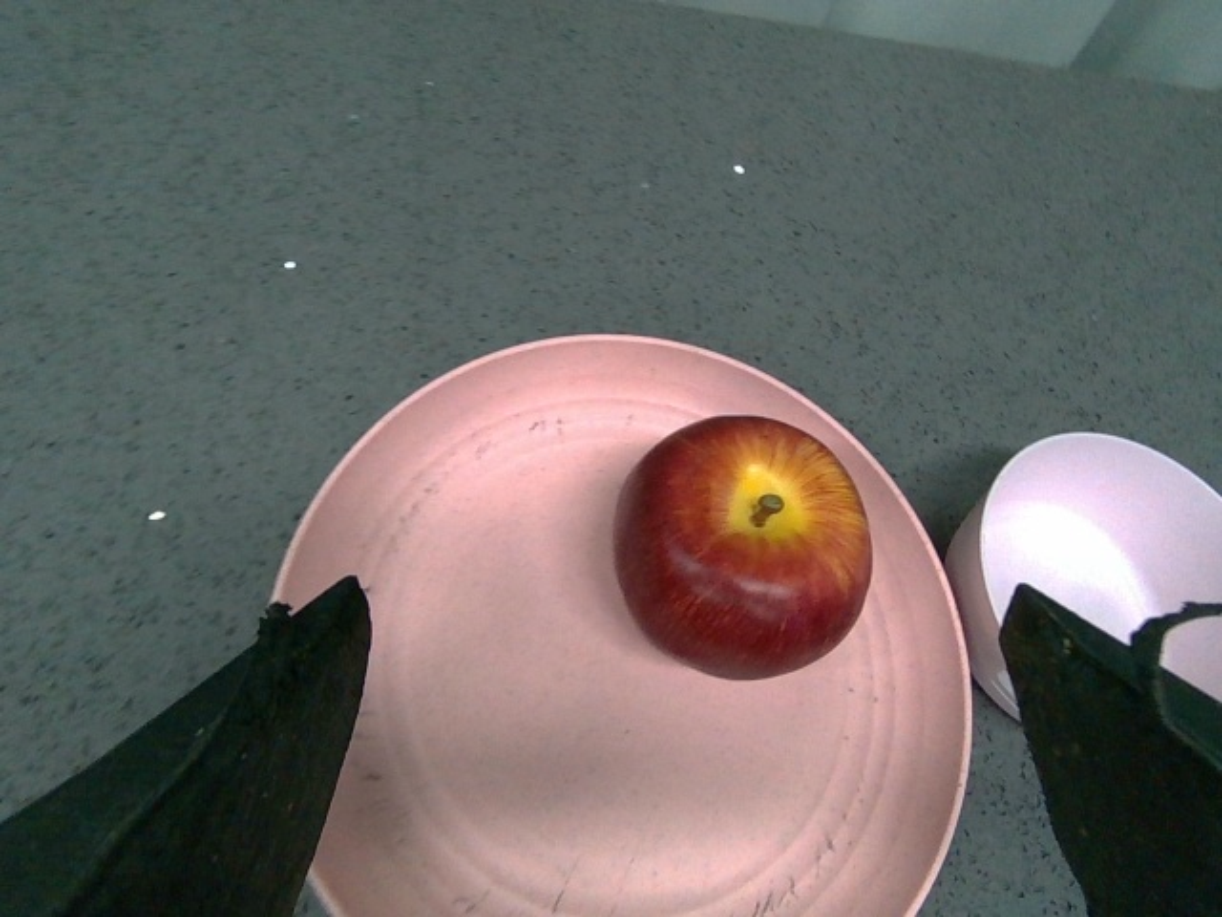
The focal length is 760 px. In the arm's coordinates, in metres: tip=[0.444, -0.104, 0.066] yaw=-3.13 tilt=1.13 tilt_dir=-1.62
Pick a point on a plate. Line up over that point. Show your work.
Plate: pixel (541, 765)
Where the gripper would land: (563, 821)
Offset right in the picture: about -0.008 m
Offset up in the picture: about 0.015 m
Picture right, in the arm's axes = (cos(yaw), sin(yaw)) = (cos(-3.13), sin(-3.13)) = (-1.000, -0.012)
Picture up, in the arm's axes = (-sin(yaw), cos(yaw)) = (0.012, -1.000)
Move = offset right * picture right + offset up * picture up = -0.008 * (-1.000, -0.012) + 0.015 * (0.012, -1.000) = (0.008, -0.015) m
New position = tip + move = (0.444, -0.104) + (0.008, -0.015) = (0.452, -0.119) m
Distance to move = sqrt(0.008^2 + (-0.015)^2) = 0.017 m
Lined up before the move (within 0.02 m)? 0.017 < 0.02, so yes
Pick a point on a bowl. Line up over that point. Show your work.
Bowl: pixel (1096, 520)
Where the gripper would land: (563, 821)
Offset right in the picture: about 0.210 m
Offset up in the picture: about 0.116 m
Picture right, in the arm's axes = (cos(yaw), sin(yaw)) = (cos(-3.13), sin(-3.13)) = (-1.000, -0.012)
Picture up, in the arm's axes = (-sin(yaw), cos(yaw)) = (0.012, -1.000)
Move = offset right * picture right + offset up * picture up = 0.210 * (-1.000, -0.012) + 0.116 * (0.012, -1.000) = (-0.209, -0.119) m
New position = tip + move = (0.444, -0.104) + (-0.209, -0.119) = (0.235, -0.223) m
Distance to move = sqrt((-0.209)^2 + (-0.119)^2) = 0.241 m
Lined up before the move (within 0.02 m)? 0.241 >= 0.02, so no
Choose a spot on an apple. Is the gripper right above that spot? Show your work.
Apple: pixel (745, 554)
Where the gripper would land: (563, 821)
Offset right in the picture: about 0.039 m
Offset up in the picture: about 0.055 m
Picture right, in the arm's axes = (cos(yaw), sin(yaw)) = (cos(-3.13), sin(-3.13)) = (-1.000, -0.012)
Picture up, in the arm's axes = (-sin(yaw), cos(yaw)) = (0.012, -1.000)
Move = offset right * picture right + offset up * picture up = 0.039 * (-1.000, -0.012) + 0.055 * (0.012, -1.000) = (-0.038, -0.055) m
New position = tip + move = (0.444, -0.104) + (-0.038, -0.055) = (0.406, -0.159) m
Distance to move = sqrt((-0.038)^2 + (-0.055)^2) = 0.067 m
Lined up (within 0.02 m)? 0.067 >= 0.02, so no
